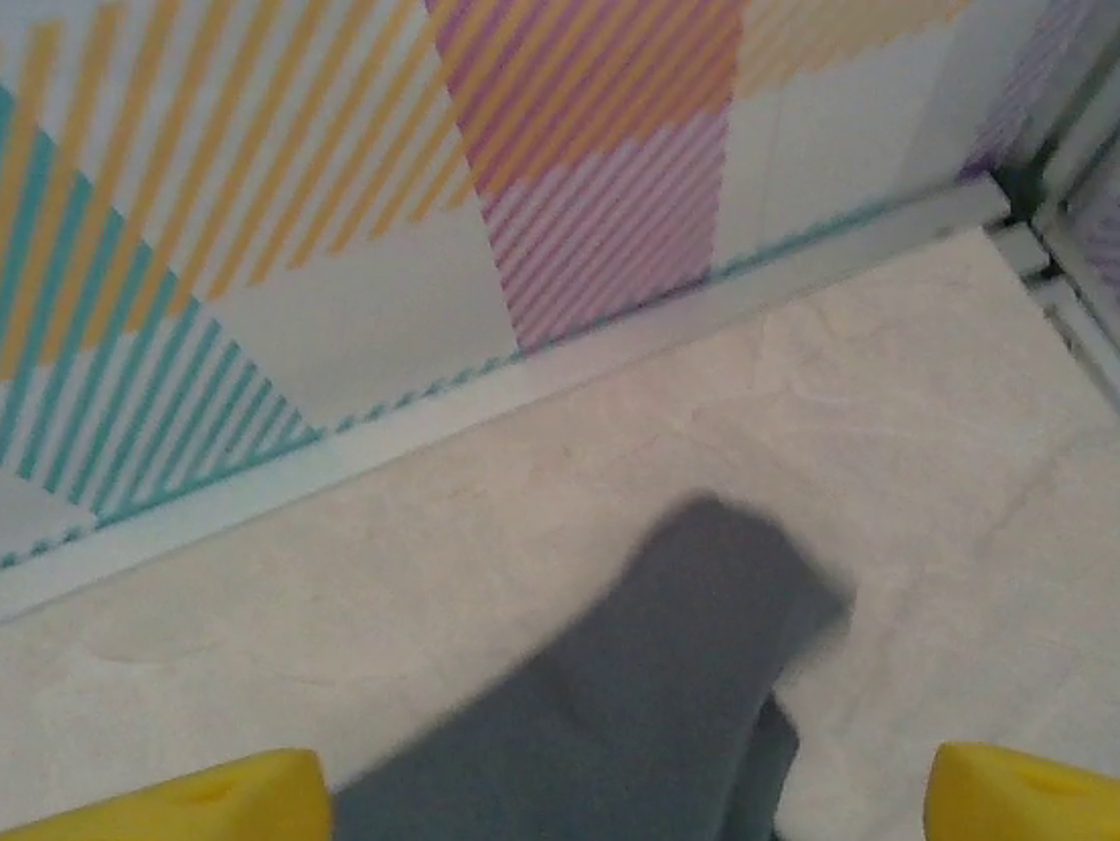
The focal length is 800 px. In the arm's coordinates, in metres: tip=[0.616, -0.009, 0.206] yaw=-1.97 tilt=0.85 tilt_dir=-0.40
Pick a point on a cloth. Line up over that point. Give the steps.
Cloth: at (578, 821)
Where the gripper would land: (625, 807)
Offset right in the image ≈ -0.015 m
Offset up in the image ≈ -0.004 m
Image right, in the arm's axes = (cos(yaw), sin(yaw)) = (cos(-1.97), sin(-1.97)) = (-0.389, -0.921)
Image up, in the arm's axes = (-sin(yaw), cos(yaw)) = (0.921, -0.389)
Move = offset right · image right + offset up · image up = -0.015 · (-0.389, -0.921) + (-0.004) · (0.921, -0.389) = (0.002, 0.015) m
Goal = tip + move = (0.616, -0.009) + (0.002, 0.015) = (0.618, 0.006) m
Distance to move = √(0.002² + 0.015²) = 0.015 m
Lined up already (within 0.02 m)? 0.015 < 0.02, so yes
